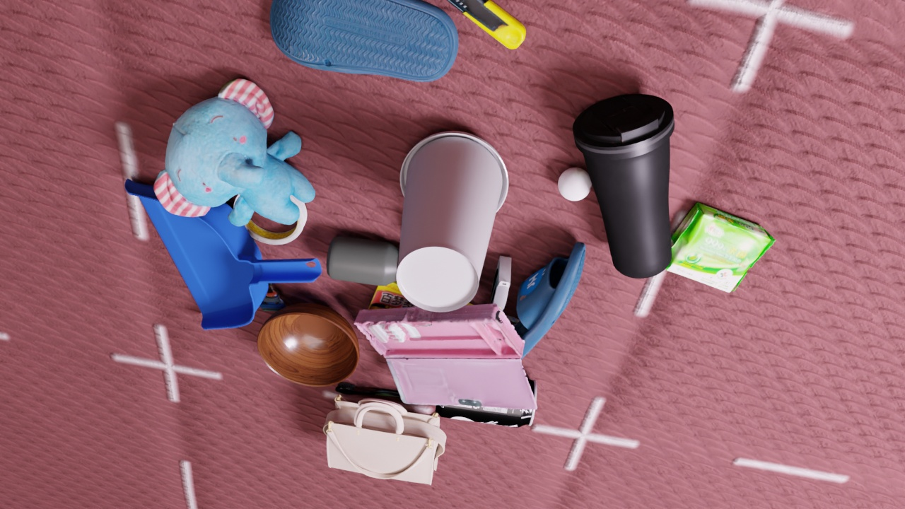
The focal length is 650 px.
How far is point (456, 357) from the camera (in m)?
0.870
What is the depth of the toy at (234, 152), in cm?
77.1
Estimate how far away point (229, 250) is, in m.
0.840
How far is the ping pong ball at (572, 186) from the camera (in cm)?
78.5
